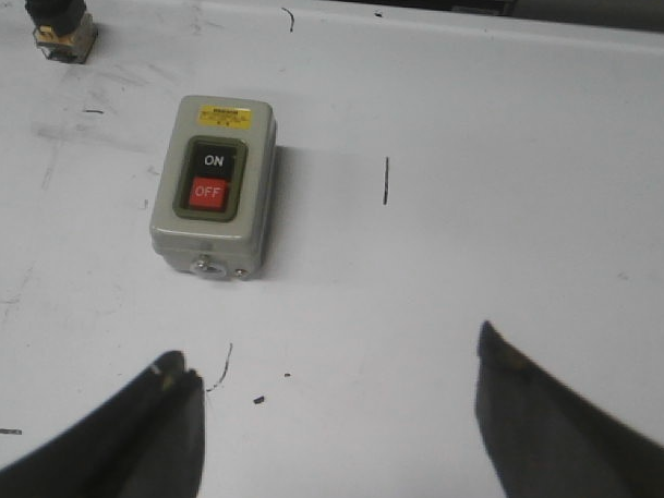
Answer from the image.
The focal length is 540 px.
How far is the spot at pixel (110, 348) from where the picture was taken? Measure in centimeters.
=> 30.3 cm
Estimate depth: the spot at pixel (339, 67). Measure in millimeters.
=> 403 mm
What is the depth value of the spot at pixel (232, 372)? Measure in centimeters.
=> 30.1 cm
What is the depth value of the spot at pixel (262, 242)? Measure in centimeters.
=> 30.9 cm
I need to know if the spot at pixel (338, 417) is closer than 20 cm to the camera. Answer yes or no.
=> no
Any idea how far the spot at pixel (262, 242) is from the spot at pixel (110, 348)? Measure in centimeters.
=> 10.3 cm
